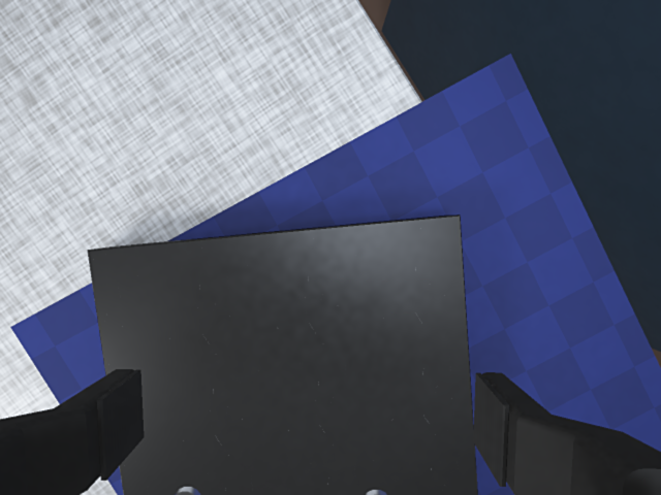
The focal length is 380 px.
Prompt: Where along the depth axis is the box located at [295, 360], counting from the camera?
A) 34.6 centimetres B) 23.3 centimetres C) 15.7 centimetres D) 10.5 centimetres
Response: B

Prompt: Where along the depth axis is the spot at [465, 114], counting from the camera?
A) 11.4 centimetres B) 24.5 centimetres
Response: B

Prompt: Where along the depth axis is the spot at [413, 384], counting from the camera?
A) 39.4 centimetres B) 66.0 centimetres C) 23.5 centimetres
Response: C

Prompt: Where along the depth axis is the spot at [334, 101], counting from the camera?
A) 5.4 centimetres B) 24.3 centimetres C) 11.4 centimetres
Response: B

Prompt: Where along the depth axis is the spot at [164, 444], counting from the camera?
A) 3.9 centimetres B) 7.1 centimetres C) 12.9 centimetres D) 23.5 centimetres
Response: D

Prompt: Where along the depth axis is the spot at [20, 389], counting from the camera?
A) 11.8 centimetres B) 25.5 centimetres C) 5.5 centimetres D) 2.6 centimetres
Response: B

